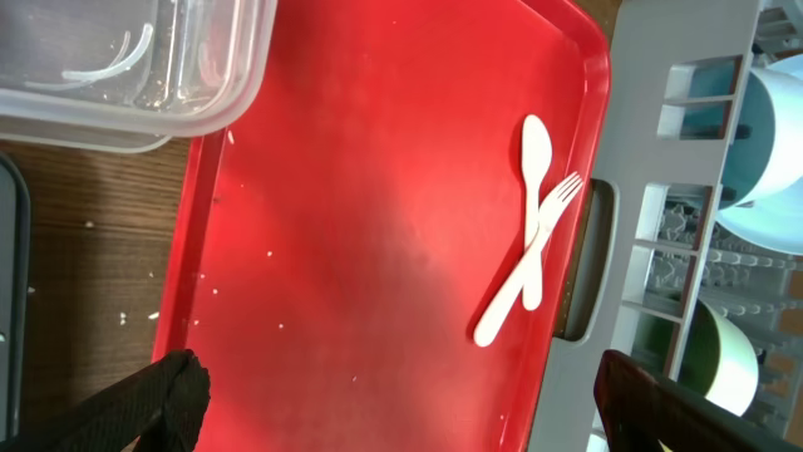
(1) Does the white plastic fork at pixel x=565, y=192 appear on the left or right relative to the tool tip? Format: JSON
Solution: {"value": "right"}
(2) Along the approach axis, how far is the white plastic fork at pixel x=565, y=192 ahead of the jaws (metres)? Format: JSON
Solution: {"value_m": 0.242}
